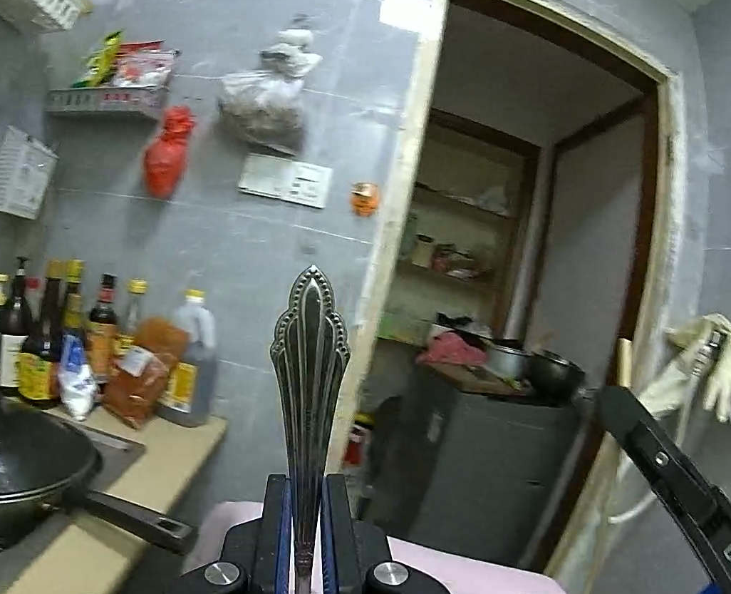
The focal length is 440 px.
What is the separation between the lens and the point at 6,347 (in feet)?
1.906

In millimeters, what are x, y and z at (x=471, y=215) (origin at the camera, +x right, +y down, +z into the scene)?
(567, -443, 2273)

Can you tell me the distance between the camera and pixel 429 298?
7.364ft

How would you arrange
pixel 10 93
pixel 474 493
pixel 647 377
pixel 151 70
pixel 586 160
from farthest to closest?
pixel 586 160 → pixel 474 493 → pixel 647 377 → pixel 151 70 → pixel 10 93

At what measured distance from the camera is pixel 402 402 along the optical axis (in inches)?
67.62

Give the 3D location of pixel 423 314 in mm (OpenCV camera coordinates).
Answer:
(298, 86, 2236)

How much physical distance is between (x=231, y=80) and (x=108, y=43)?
33.3cm

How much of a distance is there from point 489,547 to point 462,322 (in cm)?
113.6

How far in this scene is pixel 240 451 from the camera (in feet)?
2.779

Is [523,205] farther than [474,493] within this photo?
Yes

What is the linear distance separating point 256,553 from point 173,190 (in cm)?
87.5

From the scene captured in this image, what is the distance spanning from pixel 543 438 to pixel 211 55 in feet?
4.700

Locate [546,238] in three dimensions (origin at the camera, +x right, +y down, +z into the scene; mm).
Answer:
(895, -313, 2026)

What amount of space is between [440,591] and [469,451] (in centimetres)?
130.6

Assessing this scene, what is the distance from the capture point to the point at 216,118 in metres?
0.829

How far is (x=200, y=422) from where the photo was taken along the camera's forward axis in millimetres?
771

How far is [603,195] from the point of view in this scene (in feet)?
5.071

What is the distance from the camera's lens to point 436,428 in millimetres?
1339

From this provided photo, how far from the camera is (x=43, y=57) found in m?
0.620

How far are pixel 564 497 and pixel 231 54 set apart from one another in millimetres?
1397

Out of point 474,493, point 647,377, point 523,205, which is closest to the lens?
point 647,377

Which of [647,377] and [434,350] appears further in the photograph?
[434,350]

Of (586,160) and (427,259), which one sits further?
(427,259)
